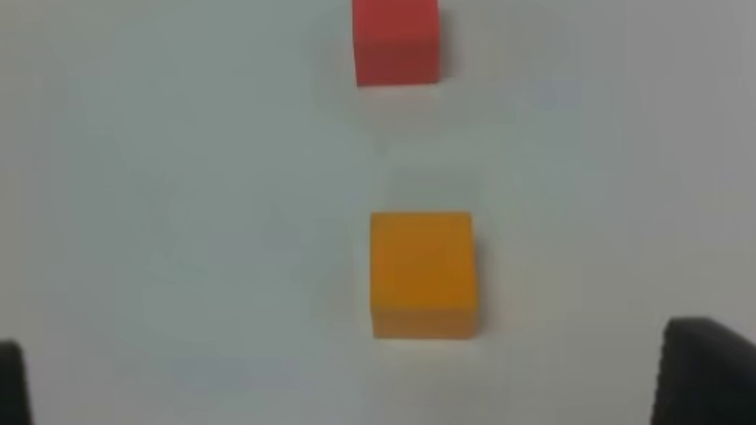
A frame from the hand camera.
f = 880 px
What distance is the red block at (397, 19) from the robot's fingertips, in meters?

0.30 m

